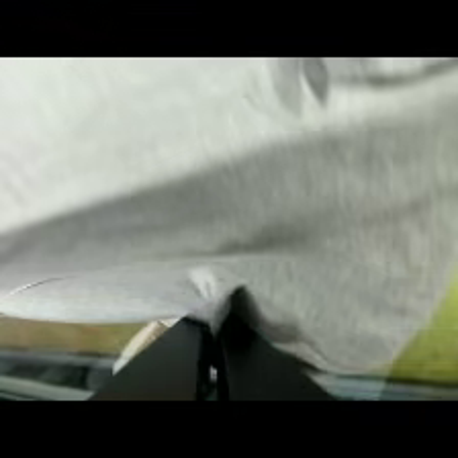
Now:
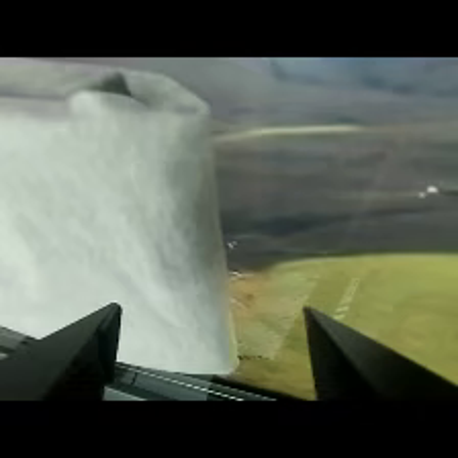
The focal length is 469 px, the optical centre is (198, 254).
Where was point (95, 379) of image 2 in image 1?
on the gripper
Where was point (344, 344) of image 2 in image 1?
on the gripper
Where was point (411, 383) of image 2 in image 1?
on the gripper
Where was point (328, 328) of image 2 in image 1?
on the gripper
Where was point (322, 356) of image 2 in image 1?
on the gripper
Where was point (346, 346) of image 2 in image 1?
on the gripper
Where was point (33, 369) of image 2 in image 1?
on the gripper
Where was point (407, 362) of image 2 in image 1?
on the gripper
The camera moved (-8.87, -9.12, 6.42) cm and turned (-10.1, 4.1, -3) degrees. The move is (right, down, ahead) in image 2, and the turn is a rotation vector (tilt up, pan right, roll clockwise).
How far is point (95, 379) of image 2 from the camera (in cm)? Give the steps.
Same point in image 1: it moves with the camera, so can't triangulate
Depth by eye ≈ 14.3 cm
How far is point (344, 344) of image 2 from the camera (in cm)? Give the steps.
Same point in image 1: it moves with the camera, so can't triangulate
Depth by eye ≈ 13.1 cm
